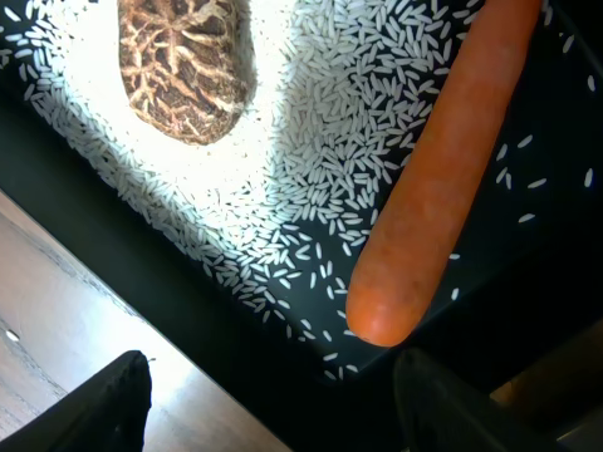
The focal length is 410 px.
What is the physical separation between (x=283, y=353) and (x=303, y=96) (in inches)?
4.36

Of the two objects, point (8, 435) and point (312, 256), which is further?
point (8, 435)

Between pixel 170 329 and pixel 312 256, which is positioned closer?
pixel 170 329

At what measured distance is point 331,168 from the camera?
0.535ft

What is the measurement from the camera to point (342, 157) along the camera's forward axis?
6.38 inches

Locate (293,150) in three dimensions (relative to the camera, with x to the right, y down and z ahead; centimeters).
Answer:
(-0.3, -3.0, 16.0)

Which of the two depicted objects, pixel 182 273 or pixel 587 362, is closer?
pixel 182 273

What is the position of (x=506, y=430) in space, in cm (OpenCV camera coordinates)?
(3.0, 3.0, 6.1)

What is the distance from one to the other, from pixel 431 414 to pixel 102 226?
127mm

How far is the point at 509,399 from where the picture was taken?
20.0 centimetres

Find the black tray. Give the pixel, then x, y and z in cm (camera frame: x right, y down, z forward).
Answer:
[584, 226], at (11.4, 0.0, 17.1)

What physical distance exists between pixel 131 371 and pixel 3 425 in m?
0.179

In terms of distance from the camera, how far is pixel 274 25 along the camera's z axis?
0.146m

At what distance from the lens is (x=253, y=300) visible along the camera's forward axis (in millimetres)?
178

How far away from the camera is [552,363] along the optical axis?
19.5 centimetres

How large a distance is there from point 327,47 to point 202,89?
0.164 feet

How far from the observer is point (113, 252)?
0.144m

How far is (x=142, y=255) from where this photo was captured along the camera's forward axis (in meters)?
0.156
